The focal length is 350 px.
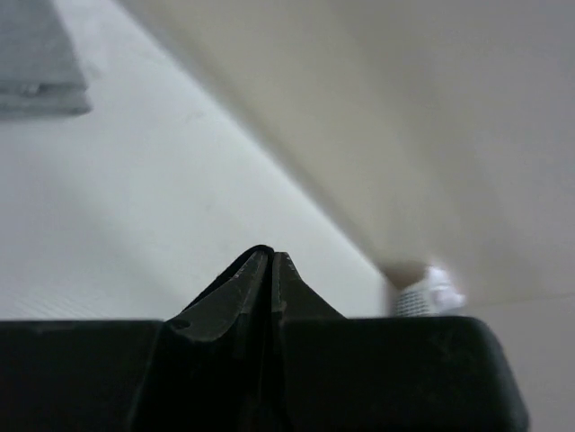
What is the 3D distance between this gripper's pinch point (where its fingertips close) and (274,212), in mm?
440

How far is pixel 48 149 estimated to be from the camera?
0.340 meters

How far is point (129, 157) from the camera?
407mm

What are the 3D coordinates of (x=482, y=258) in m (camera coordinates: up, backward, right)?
(-0.084, -0.776, 0.449)

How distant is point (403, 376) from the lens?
1.19 inches

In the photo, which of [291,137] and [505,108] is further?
[291,137]

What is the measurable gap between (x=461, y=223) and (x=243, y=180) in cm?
45.5

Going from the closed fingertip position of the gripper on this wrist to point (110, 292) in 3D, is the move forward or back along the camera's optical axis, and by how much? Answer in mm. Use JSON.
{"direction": "forward", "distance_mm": 198}

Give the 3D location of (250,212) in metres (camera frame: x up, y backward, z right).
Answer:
(0.013, -0.543, -0.047)

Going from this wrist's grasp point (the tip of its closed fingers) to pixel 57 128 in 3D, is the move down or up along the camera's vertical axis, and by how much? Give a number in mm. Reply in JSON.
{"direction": "up", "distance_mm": 111}

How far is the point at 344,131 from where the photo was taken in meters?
0.593

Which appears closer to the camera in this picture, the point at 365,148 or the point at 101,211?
the point at 101,211

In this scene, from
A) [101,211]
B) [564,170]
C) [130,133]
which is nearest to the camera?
[101,211]

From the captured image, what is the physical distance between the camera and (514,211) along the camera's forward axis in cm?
65.2

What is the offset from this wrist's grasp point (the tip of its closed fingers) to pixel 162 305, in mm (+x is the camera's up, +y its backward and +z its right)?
(-77, -237, -127)

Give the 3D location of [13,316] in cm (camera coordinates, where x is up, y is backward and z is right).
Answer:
(-7.8, -28.4, -21.9)

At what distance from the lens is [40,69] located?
317 mm

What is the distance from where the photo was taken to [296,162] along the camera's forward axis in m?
0.668

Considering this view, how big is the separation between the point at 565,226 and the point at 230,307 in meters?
0.790

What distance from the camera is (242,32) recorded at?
497mm

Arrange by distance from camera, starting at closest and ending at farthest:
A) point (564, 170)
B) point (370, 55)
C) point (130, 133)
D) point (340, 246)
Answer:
point (130, 133) → point (370, 55) → point (564, 170) → point (340, 246)

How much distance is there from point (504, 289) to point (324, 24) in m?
0.753

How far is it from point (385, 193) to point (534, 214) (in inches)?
10.73

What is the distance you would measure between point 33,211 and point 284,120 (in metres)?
0.402

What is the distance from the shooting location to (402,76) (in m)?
0.498

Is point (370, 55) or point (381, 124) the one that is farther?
point (381, 124)

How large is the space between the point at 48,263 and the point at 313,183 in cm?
48.8
